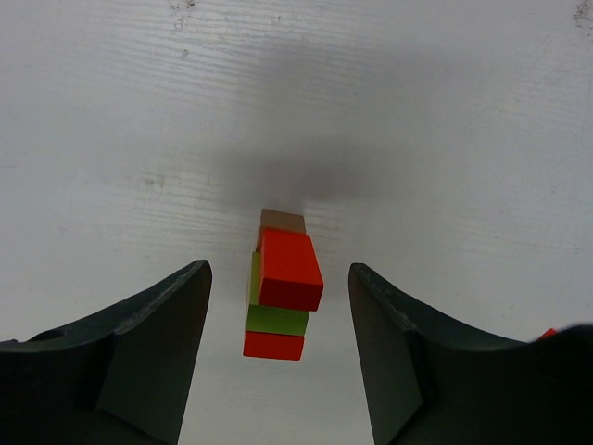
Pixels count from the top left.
Relative to the camera, point (x=438, y=113) sits at a depth of 19 centimeters.
The nearer to the camera, of point (x=124, y=133) and point (x=161, y=340), is point (x=161, y=340).
The tower at (x=283, y=293) appears at a camera distance of 14 centimeters.
The camera sees point (x=319, y=405) at a depth of 27 centimeters.
From the look of it, point (x=31, y=128) is 18 centimeters from the camera.
Of point (x=420, y=231) and point (x=484, y=79), the more remote from the camera is point (x=420, y=231).
